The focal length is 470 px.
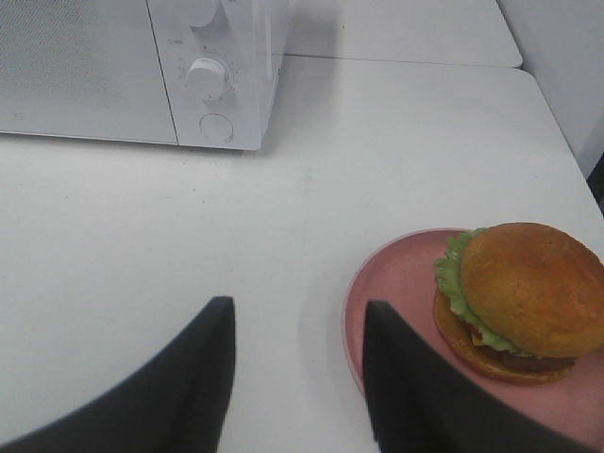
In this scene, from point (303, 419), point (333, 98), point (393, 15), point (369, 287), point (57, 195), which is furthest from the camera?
point (393, 15)

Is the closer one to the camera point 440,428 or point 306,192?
point 440,428

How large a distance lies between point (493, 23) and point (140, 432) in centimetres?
84.6

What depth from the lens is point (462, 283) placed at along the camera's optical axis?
1.082 ft

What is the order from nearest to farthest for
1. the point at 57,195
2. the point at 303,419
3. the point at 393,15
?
the point at 303,419
the point at 57,195
the point at 393,15

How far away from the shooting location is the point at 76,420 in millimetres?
65

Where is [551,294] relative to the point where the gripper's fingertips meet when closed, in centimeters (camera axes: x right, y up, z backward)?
(15.3, -2.1, -17.3)

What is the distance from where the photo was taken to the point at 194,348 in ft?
0.286

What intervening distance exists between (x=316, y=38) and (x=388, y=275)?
45.1cm

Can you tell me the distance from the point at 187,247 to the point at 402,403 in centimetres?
38.0

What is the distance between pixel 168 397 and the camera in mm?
71

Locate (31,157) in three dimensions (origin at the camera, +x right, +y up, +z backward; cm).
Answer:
(-30.0, 5.9, -52.8)

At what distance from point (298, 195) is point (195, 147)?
5.46 inches

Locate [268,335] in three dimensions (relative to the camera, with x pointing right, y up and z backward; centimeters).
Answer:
(-2.8, -10.3, -38.8)

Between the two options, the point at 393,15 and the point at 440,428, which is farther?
the point at 393,15

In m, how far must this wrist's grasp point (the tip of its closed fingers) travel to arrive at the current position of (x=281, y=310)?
0.289

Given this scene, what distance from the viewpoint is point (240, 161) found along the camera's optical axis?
0.530 metres

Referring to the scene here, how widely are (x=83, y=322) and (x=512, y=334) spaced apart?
326 mm

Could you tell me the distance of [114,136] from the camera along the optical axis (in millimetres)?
517

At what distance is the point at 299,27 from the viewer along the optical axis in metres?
0.747

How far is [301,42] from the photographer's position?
0.718m

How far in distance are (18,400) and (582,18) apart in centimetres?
67.0

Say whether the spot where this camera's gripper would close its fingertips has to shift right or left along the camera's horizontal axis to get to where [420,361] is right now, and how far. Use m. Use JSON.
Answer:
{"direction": "right", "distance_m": 0.021}

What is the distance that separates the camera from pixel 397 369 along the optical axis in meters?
0.091

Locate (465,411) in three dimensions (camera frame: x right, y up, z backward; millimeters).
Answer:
(24, -30, -71)

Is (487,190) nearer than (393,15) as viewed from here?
Yes

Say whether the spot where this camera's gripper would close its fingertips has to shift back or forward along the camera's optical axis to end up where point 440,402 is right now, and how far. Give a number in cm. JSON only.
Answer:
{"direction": "back", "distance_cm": 4.7}
